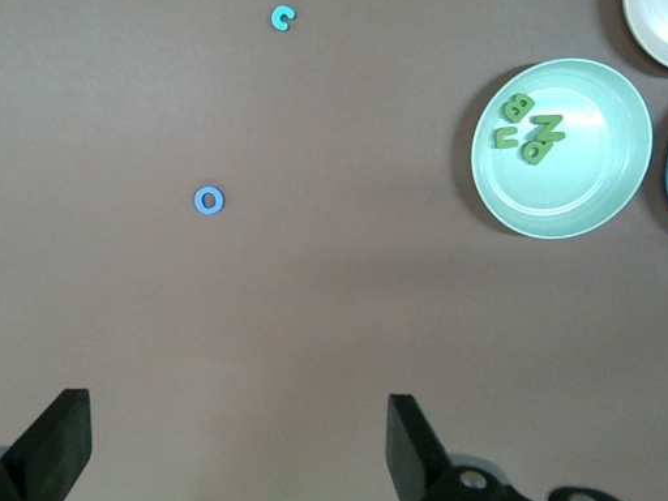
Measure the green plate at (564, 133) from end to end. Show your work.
Real size ≈ 19.7 cm
Endpoints: (494, 215), (629, 80)
Size in the image = √((629 − 494)² + (215 − 80)²) = 191 px
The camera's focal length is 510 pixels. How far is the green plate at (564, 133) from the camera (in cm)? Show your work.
Depth = focal length × real size / size in the image = 510 × 19.7 / 191 = 52.6 cm
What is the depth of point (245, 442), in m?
0.660
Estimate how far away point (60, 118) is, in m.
0.578
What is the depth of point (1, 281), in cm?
61.9
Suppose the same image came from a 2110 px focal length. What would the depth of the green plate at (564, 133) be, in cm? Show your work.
Depth = focal length × real size / size in the image = 2110 × 19.7 / 191 = 217.6 cm
